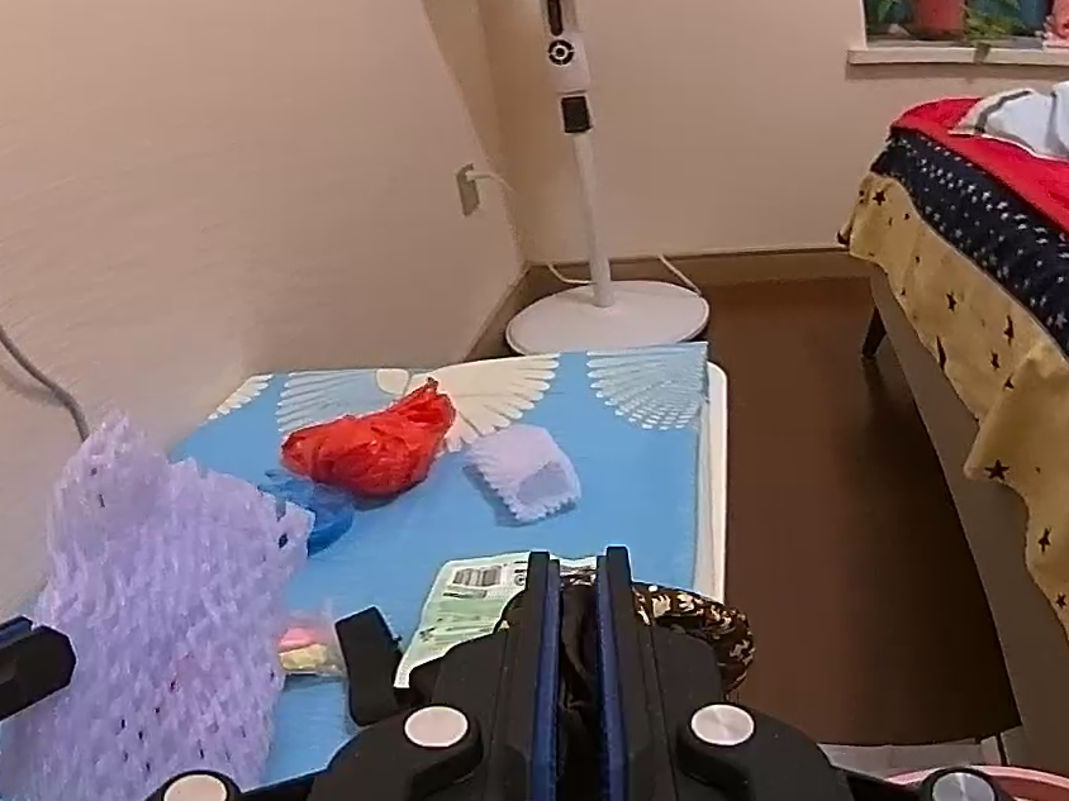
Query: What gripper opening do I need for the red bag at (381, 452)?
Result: Maybe 5.7 centimetres.
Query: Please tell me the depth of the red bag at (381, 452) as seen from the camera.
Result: Somewhere near 51.1 centimetres.
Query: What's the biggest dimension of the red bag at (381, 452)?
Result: 11.3 centimetres, roughly.
